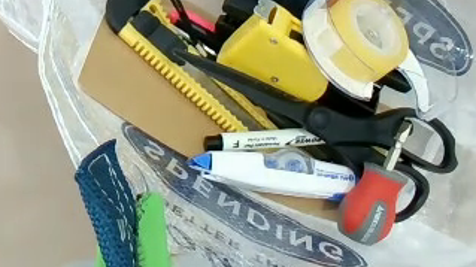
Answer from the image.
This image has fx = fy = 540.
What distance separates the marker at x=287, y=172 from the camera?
22.2 cm
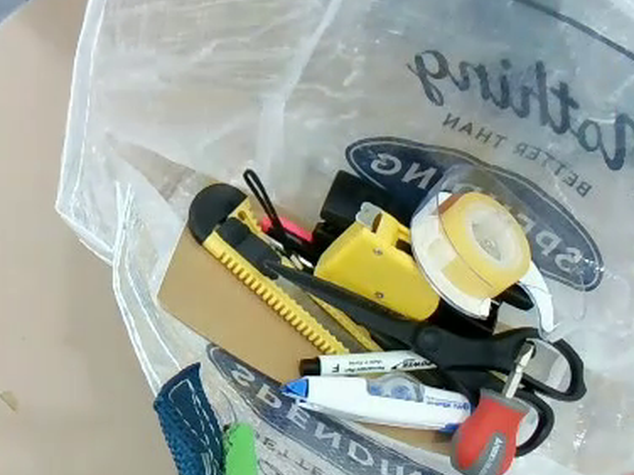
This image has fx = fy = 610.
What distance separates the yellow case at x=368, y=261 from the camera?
20.3 cm
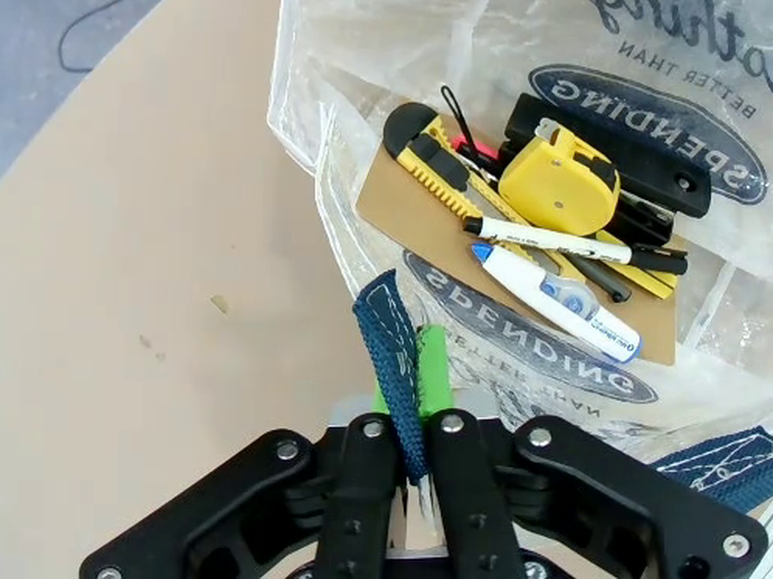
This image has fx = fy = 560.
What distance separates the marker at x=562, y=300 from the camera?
21.5 cm
